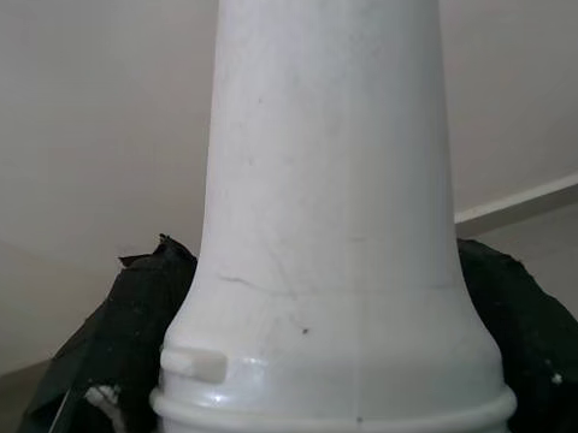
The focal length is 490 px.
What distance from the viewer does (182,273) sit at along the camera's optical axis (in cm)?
8.1

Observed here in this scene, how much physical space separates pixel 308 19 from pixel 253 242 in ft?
0.096

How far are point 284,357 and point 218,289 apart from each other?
0.042 feet

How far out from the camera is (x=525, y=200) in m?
0.897

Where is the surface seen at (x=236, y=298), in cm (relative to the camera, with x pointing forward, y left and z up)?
(6.1, 0.7, -1.0)

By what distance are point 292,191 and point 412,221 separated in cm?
1.5

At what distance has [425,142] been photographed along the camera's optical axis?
6.4cm

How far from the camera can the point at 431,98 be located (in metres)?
0.065

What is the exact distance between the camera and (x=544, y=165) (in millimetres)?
838

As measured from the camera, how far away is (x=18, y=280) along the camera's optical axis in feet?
2.539

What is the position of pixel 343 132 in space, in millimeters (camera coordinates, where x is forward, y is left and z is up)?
(60, -7, 10)

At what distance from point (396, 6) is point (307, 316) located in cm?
4.1

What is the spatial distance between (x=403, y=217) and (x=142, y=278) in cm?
4.1

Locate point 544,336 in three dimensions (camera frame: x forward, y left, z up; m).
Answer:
(0.065, -0.033, -0.016)

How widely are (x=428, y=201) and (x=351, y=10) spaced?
2.6cm

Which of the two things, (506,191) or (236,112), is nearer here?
(236,112)

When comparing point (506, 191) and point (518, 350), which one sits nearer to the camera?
point (518, 350)

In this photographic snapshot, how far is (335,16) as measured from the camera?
62mm

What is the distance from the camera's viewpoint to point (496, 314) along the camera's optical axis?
73 mm

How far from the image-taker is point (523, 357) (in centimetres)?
6.6

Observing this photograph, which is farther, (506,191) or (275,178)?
(506,191)
